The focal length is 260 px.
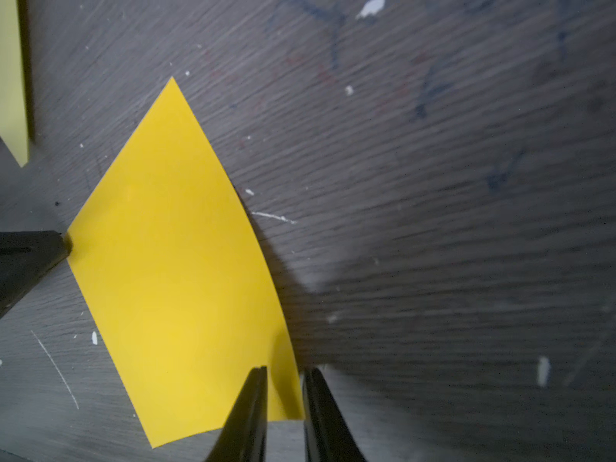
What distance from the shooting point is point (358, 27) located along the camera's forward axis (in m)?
0.09

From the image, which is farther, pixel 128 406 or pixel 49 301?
pixel 49 301

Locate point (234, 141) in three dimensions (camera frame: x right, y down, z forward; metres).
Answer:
(-0.032, -0.035, 0.108)

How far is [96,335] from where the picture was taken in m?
0.17

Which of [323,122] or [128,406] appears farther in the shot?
[128,406]

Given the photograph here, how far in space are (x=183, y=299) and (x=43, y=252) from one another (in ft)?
0.33

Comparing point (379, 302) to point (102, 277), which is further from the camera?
point (102, 277)

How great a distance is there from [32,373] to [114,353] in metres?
0.15

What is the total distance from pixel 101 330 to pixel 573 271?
233 mm

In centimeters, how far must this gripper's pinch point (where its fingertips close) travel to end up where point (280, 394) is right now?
2.4

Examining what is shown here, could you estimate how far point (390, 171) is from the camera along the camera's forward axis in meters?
0.09

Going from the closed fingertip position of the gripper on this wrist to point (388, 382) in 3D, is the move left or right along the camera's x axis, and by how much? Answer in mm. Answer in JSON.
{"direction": "right", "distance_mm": 36}

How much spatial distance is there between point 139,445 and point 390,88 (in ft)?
0.80

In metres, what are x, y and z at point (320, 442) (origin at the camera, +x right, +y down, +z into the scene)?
(0.003, 0.053, 0.069)

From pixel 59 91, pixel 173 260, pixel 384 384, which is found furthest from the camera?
pixel 59 91

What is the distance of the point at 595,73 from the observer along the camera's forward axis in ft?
0.23

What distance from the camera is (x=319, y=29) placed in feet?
0.30

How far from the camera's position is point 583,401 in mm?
78

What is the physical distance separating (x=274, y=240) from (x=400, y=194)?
0.168 feet

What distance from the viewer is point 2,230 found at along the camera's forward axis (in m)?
0.20

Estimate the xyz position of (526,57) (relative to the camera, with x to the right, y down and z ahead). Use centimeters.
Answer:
(5.7, -4.3, 7.3)

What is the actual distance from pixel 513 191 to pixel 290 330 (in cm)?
9.0

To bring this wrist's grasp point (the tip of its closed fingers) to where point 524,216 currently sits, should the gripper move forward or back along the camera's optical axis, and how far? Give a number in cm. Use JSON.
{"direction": "back", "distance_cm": 1.7}

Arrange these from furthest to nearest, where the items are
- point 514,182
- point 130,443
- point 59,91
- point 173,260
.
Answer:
point 130,443
point 59,91
point 173,260
point 514,182

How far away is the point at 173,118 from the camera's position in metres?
0.12

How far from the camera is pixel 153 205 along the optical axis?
0.13m

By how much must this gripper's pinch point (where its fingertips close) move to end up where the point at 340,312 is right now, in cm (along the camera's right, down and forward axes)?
(1.8, -2.2, 0.7)
